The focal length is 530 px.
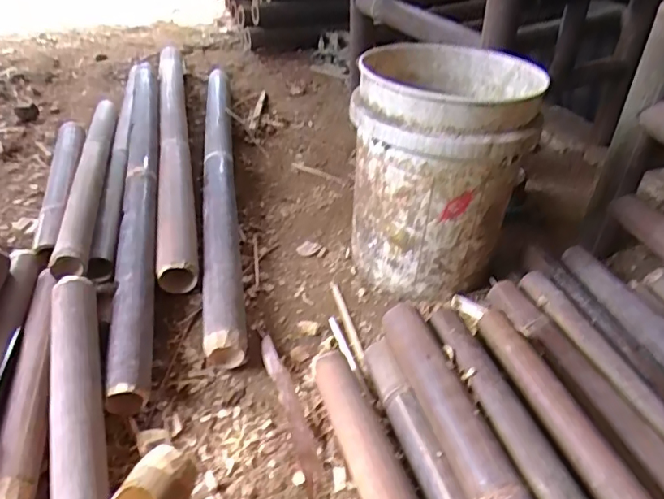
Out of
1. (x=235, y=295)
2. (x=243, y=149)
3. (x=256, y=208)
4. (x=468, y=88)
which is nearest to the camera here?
(x=235, y=295)

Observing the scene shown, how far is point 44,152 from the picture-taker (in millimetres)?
1203

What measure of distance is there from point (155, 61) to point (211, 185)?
27.49 inches

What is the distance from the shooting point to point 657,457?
25.47 inches

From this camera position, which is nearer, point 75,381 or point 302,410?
point 75,381

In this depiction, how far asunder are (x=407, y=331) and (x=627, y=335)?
365mm

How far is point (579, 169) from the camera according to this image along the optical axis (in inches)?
55.46

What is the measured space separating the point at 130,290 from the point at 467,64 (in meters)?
0.70

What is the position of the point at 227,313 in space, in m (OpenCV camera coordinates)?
(-0.161, 0.098, 0.823)

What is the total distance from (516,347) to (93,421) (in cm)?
54.6

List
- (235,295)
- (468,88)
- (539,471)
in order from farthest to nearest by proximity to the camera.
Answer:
(468,88) → (235,295) → (539,471)

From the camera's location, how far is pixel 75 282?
766 mm

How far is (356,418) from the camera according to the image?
26.36 inches

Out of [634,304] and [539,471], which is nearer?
[539,471]

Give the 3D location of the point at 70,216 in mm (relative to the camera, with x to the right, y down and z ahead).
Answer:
(-495, -62, 1010)

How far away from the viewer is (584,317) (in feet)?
2.81

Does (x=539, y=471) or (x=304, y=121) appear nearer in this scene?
(x=539, y=471)

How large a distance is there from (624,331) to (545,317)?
12.2cm

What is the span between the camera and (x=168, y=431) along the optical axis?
687 mm

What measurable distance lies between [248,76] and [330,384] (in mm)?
1350

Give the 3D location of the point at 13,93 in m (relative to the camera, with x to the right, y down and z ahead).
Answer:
(-0.809, -0.397, 1.357)

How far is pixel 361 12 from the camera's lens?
63.35 inches

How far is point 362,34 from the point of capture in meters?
1.69
